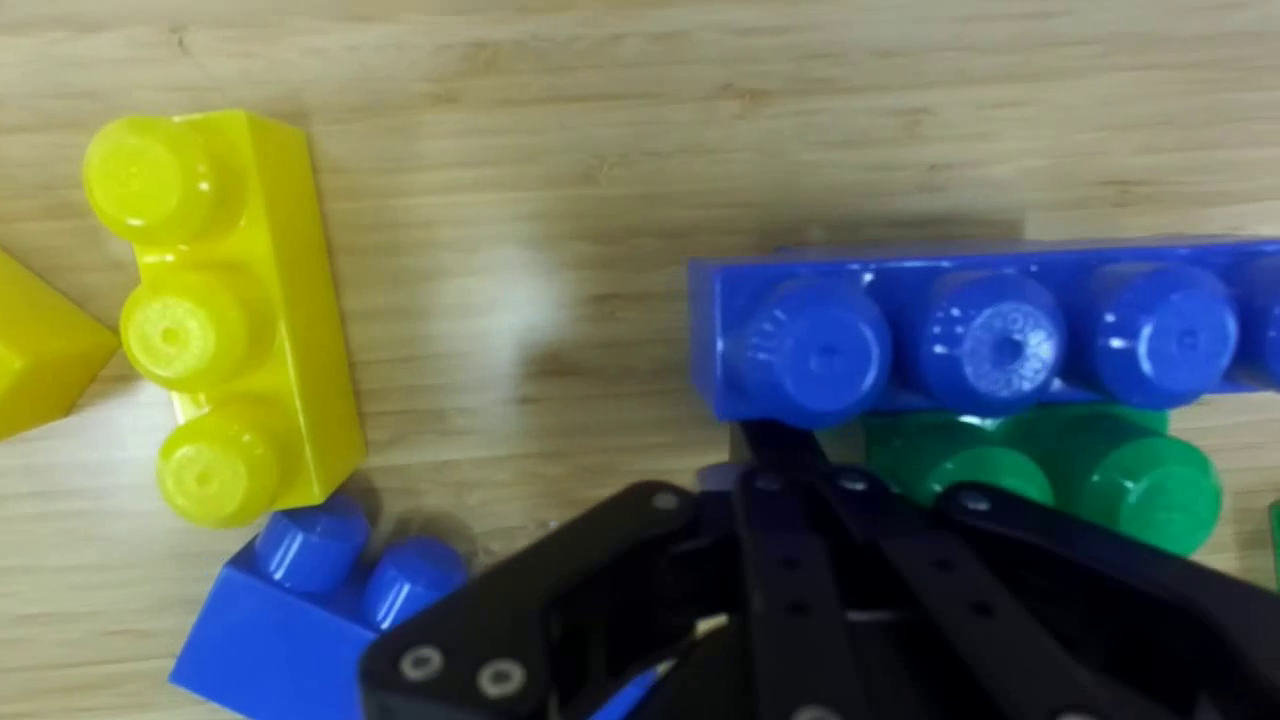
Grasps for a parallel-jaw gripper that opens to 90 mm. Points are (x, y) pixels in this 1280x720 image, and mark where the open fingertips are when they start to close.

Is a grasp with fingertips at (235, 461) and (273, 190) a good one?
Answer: No

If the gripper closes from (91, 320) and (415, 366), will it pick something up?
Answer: Yes

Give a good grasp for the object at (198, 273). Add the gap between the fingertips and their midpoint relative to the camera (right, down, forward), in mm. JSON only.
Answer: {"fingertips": [[107, 333], [397, 326]], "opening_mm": 71, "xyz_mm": [-98, -8, 186]}

